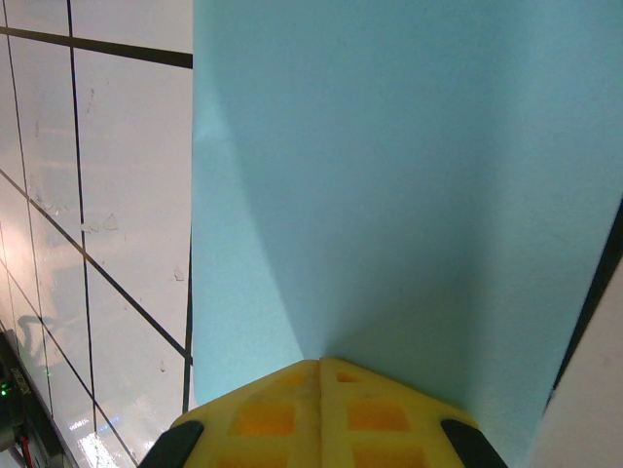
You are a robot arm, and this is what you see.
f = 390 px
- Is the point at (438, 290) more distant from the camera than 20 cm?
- No
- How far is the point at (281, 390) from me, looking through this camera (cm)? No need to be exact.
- Somewhere near 7 cm.
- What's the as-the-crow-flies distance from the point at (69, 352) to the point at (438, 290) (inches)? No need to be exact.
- Somewhere around 11 in.
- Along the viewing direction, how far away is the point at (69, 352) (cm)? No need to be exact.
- I'd estimate 26 cm.
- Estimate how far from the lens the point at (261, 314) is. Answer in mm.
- The camera is 108 mm from the point at (261, 314).
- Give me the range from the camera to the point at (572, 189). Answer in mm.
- About 54 mm from the camera.
